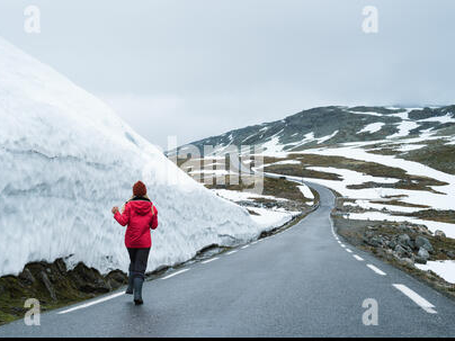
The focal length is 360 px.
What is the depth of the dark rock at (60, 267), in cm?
769.7
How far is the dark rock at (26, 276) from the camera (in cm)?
679.3
